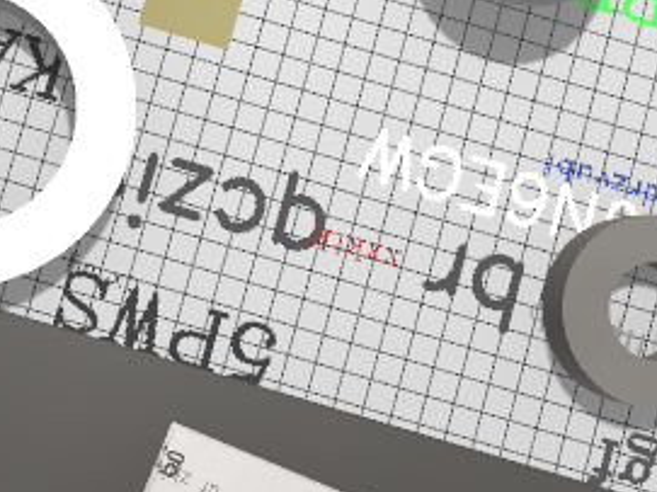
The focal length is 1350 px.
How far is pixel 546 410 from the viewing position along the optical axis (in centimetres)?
47.2

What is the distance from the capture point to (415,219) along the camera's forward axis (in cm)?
46.4

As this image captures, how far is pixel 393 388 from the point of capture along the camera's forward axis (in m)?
0.462

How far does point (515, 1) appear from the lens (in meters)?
0.439
